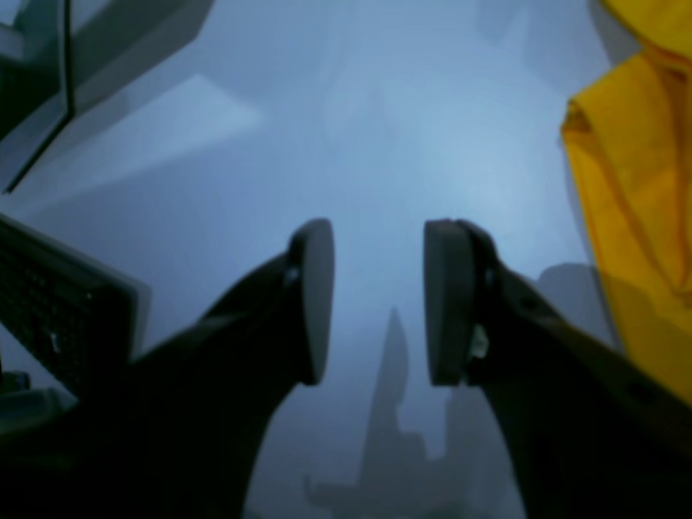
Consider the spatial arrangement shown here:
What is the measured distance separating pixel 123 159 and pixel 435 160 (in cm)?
32.1

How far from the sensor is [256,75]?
0.892 ft

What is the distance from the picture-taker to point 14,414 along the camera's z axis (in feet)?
1.457

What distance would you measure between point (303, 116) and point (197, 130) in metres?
0.111

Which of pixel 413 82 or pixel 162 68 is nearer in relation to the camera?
pixel 413 82

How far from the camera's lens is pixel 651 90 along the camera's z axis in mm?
121

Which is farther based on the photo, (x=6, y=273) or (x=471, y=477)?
(x=6, y=273)

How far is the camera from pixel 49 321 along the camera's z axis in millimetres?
409

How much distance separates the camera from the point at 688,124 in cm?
11.5

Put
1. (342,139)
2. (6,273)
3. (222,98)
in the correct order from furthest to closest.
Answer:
(6,273)
(222,98)
(342,139)

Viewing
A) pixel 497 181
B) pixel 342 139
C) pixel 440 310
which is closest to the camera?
pixel 440 310

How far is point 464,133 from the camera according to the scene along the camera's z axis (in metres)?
0.179

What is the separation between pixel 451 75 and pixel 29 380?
62.2 cm

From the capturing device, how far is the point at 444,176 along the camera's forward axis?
186mm

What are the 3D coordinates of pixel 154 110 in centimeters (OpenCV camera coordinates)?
(-16.1, -12.7, 35.3)

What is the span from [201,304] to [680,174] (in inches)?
11.73

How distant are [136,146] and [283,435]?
0.284m

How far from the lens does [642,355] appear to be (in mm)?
126

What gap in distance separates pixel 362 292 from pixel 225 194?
13.7cm

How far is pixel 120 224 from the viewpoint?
0.389 m

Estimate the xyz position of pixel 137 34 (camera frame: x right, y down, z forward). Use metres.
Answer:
(-0.186, -0.202, 0.373)

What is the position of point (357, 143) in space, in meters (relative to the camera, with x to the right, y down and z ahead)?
(0.007, -0.064, 0.219)

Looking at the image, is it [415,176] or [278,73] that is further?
[278,73]
